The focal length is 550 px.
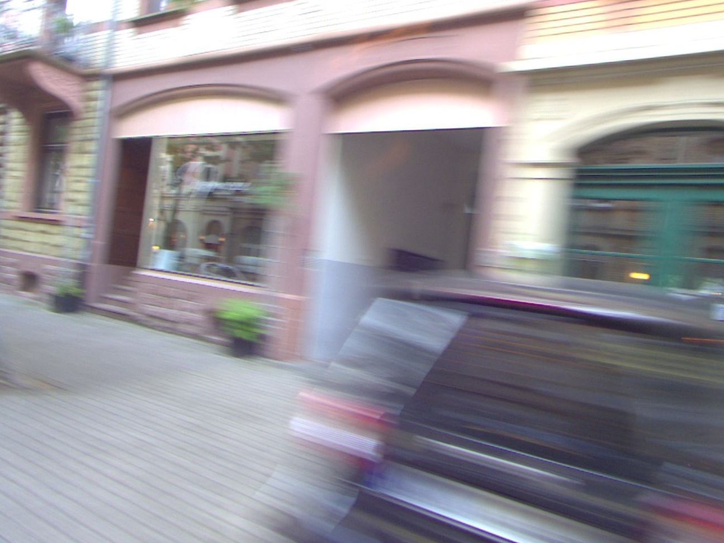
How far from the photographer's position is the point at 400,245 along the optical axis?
10.4m

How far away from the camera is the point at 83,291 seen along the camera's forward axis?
34.1ft

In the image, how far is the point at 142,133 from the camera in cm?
1026

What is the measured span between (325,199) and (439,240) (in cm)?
442

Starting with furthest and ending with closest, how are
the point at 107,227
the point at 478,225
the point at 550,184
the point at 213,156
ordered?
the point at 478,225 > the point at 213,156 > the point at 107,227 > the point at 550,184

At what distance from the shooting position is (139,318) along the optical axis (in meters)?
9.61

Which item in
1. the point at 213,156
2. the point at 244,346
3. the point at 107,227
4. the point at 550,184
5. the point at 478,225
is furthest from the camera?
the point at 478,225

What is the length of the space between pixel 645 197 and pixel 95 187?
9446 millimetres

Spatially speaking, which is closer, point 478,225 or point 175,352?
point 175,352

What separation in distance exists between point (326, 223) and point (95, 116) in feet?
18.4

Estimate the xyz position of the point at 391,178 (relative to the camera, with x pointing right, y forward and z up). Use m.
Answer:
(0.53, 9.90, 1.60)

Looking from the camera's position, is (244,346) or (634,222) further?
(634,222)

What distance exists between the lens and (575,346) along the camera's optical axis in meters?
1.55

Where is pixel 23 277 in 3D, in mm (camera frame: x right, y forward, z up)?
(-7259, 11753, -114)

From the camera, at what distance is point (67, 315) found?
10.1m

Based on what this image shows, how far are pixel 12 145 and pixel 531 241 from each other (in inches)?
464

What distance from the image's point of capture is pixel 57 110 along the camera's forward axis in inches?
462

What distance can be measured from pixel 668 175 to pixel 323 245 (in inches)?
183

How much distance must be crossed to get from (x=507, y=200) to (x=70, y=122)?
10444 millimetres

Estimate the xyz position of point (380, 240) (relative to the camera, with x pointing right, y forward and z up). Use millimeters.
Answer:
(322, 9765, 519)

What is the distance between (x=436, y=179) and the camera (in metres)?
11.5

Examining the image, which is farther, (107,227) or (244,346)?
(107,227)

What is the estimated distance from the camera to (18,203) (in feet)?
39.5
